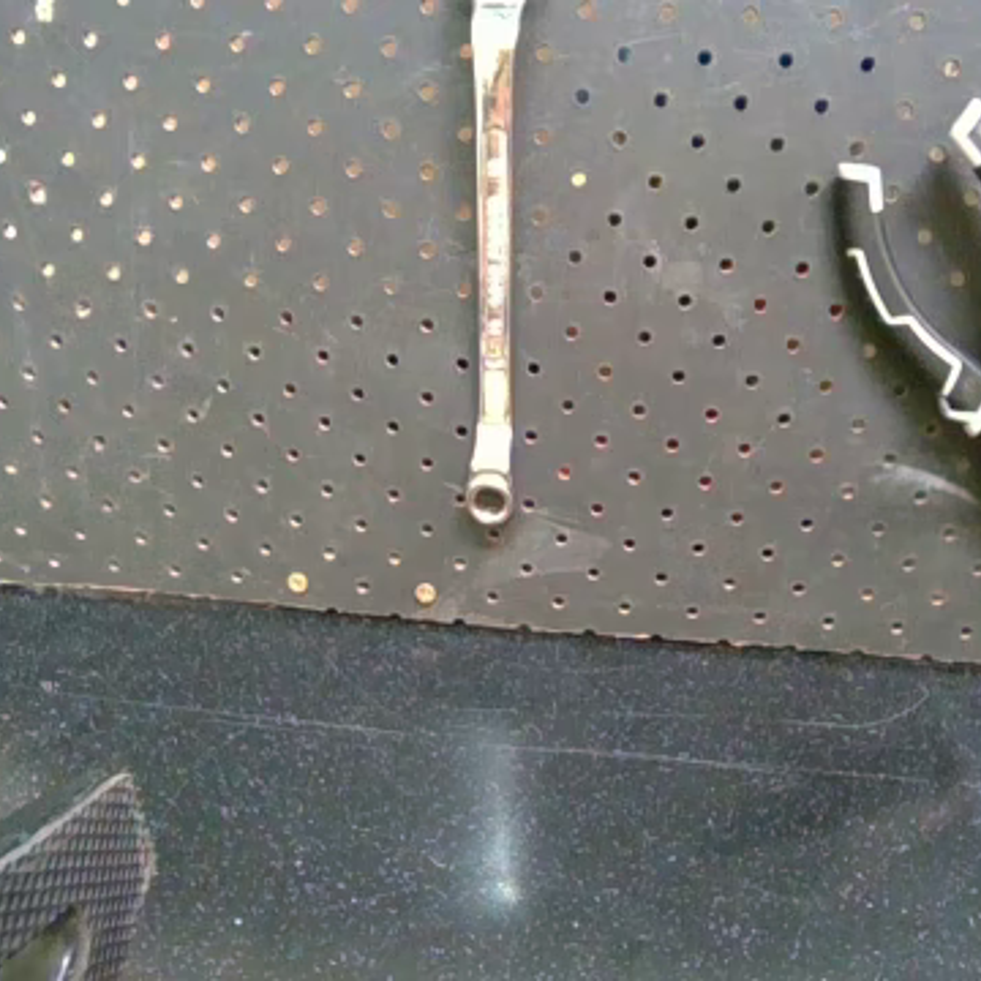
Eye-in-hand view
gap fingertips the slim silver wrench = 0.24 m
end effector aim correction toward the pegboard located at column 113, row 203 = left 0.17 m, up 0.03 m
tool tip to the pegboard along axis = 0.25 m
